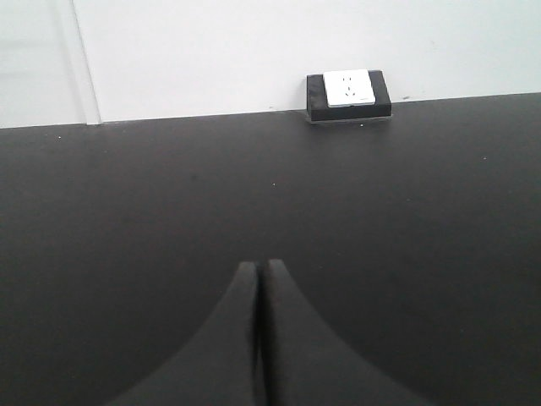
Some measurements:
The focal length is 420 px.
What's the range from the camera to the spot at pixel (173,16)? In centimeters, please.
Around 77.0 cm.
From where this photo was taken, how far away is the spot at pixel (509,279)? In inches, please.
Around 13.7 in.
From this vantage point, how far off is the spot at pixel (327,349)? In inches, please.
Around 2.8 in.
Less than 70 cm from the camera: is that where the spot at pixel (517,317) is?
Yes.
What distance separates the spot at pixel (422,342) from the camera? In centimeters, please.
Around 29.4 cm.
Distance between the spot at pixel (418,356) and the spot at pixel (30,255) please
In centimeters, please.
Around 37.5 cm.
